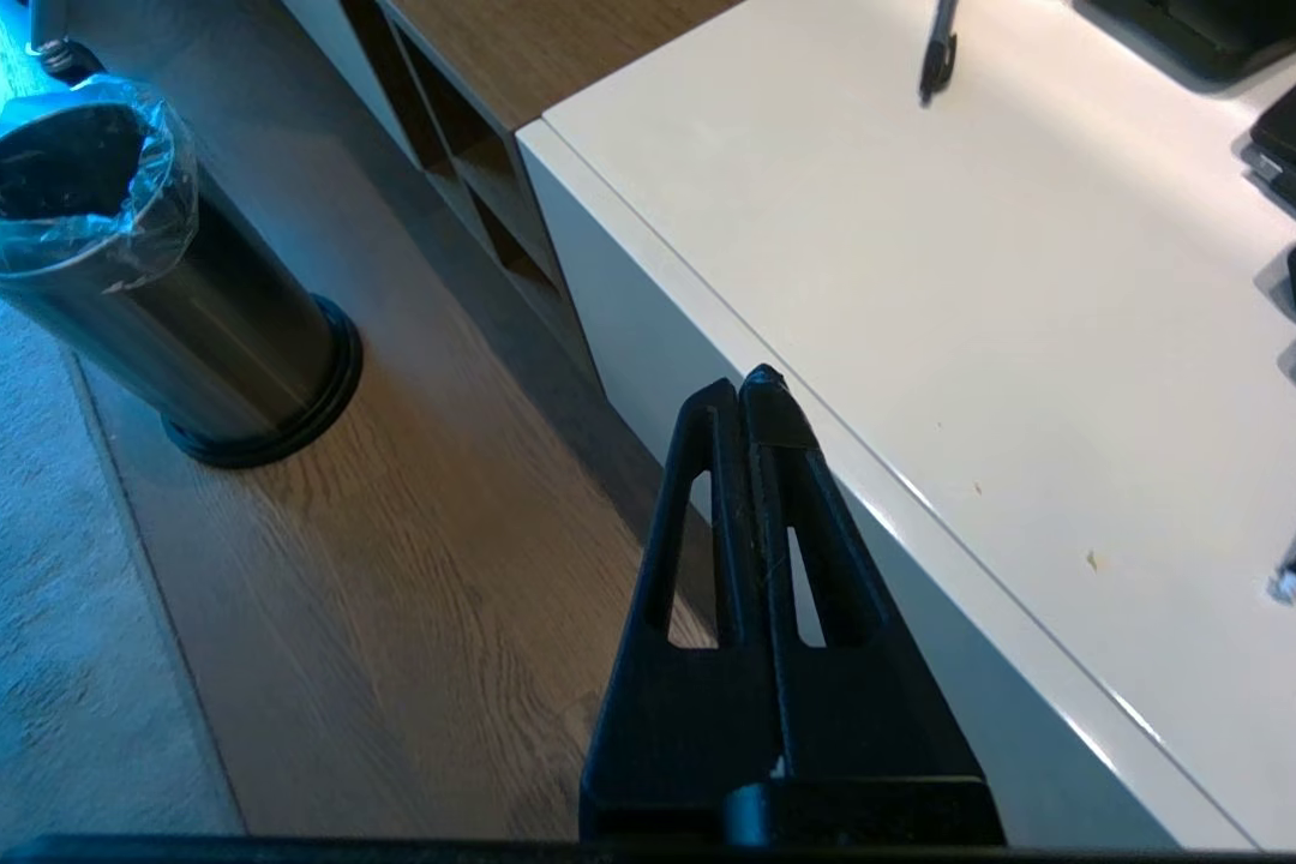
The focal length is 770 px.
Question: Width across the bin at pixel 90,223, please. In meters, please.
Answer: About 0.178m across.

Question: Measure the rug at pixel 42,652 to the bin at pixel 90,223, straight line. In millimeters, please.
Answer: It comes to 440mm.

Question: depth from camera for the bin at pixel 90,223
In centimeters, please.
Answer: About 58.2cm.

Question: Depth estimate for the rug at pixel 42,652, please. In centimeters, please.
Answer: I'd say 74.4cm.

